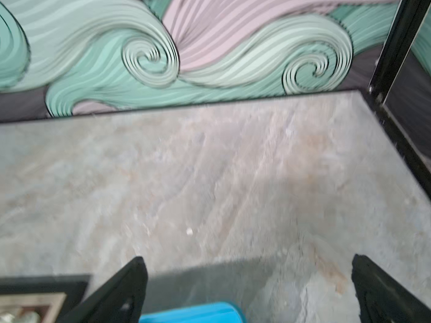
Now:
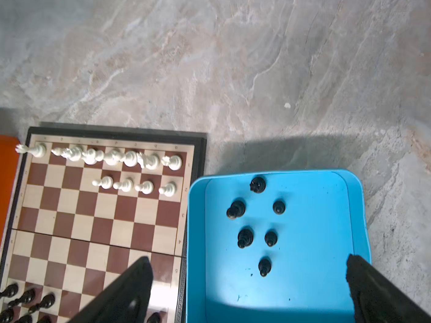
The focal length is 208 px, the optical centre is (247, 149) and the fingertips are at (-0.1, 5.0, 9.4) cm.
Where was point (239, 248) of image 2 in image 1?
out of view
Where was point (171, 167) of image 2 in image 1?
out of view
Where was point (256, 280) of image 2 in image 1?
out of view
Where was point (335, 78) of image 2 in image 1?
[237, 201]
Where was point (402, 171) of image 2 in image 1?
[312, 298]
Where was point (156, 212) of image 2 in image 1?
out of view
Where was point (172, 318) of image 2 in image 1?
out of view
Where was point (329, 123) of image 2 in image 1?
[231, 247]
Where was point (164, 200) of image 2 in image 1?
out of view
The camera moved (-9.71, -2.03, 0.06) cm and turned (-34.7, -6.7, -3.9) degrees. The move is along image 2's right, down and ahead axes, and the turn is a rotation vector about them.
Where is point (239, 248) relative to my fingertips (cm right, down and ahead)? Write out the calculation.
Same point in image 1: out of view, so can't triangulate
Depth ≈ 26.3 cm
Right of the camera ≈ -1.1 cm
Down from the camera ≈ 11.8 cm
Offset = (right, down, depth) - fingertips = (-1.1, 11.8, 26.3) - (-0.1, 5.0, 9.4) = (-1.0, 6.8, 16.9) cm
Between the fingers? no
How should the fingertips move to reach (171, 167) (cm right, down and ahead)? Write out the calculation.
Same point in image 1: out of view, so can't triangulate
Depth ≈ 27.3 cm
Right of the camera ≈ -10.0 cm
Down from the camera ≈ 2.2 cm
Offset = (right, down, depth) - fingertips = (-10.0, 2.2, 27.3) - (-0.1, 5.0, 9.4) = (-9.9, -2.8, 17.9) cm
Between the fingers? no
